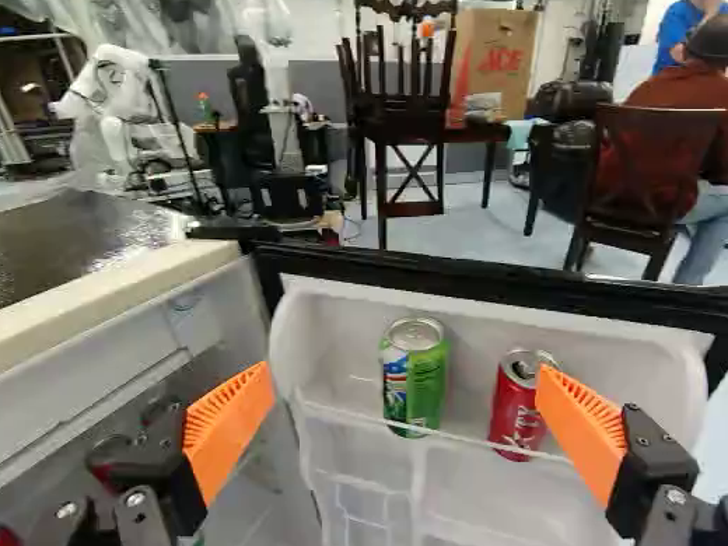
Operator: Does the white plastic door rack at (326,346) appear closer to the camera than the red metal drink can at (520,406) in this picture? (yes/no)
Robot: No.
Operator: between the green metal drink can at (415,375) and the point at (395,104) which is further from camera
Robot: the point at (395,104)
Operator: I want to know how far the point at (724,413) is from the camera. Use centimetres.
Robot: Maybe 94.7 cm.
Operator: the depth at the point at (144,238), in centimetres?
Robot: 39.3 cm from the camera.
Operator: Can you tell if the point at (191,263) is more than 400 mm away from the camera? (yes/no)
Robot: No.
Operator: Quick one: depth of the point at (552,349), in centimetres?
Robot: 26.7 cm, roughly.
